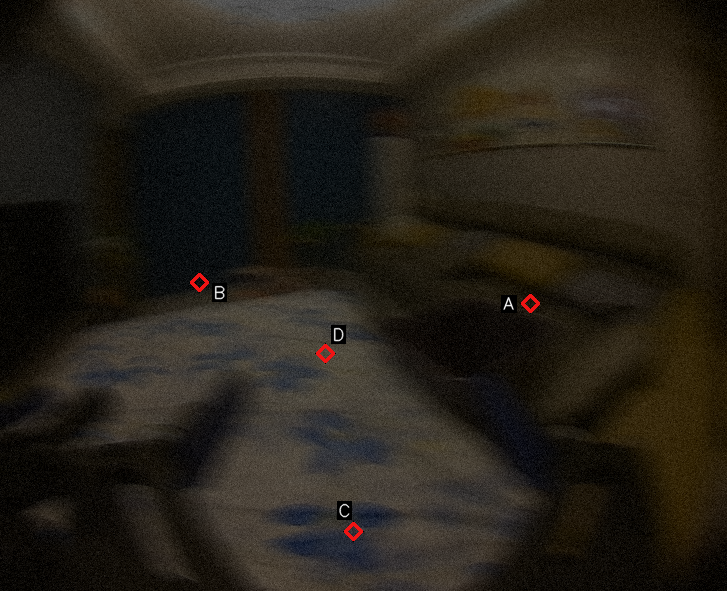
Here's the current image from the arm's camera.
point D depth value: 0.5 m
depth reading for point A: 1.4 m
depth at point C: 0.2 m
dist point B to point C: 3.5 m
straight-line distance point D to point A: 1.3 m
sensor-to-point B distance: 3.1 m
